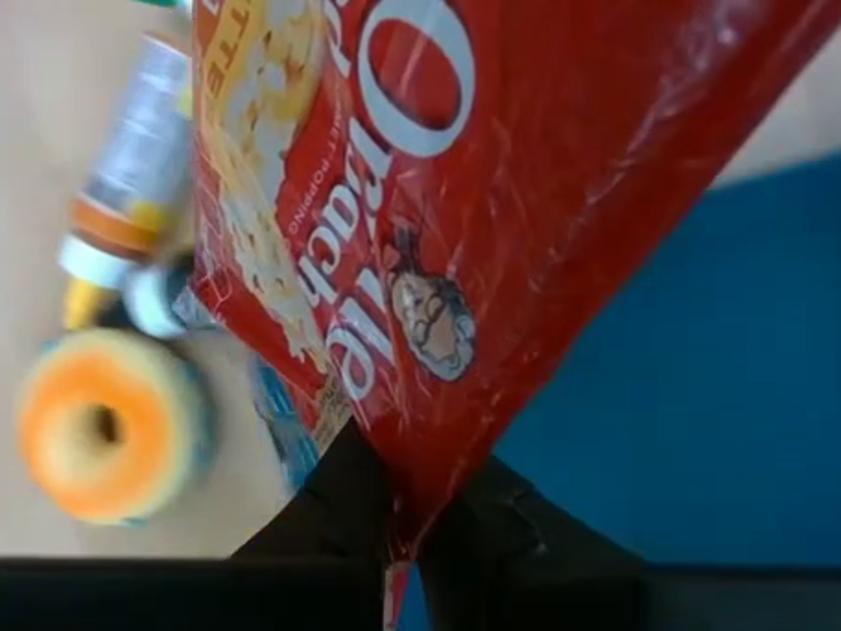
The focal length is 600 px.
[request] How broad is the doughnut at pixel (115,430)?
[reply] 3.2 inches
[request] What is the depth value of the doughnut at pixel (115,430)?
[reply] 10.0 inches
